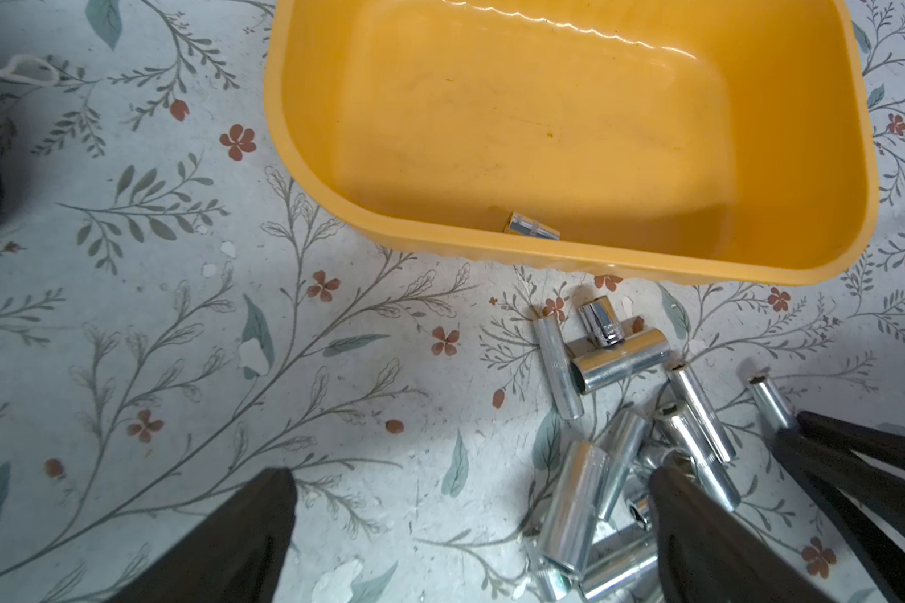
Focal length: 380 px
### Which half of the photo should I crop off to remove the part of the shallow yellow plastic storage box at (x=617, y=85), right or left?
right

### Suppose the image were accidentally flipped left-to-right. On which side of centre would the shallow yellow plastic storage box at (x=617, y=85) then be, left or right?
left

